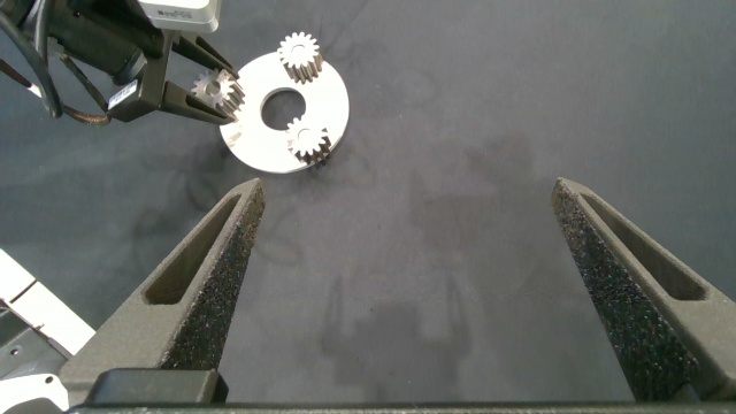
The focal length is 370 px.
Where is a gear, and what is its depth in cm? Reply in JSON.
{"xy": [300, 55], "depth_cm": 36.8}
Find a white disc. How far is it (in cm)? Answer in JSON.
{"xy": [257, 143], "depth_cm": 38.3}
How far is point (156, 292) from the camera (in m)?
0.081
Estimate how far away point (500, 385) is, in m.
0.323
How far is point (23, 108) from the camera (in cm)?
41.9
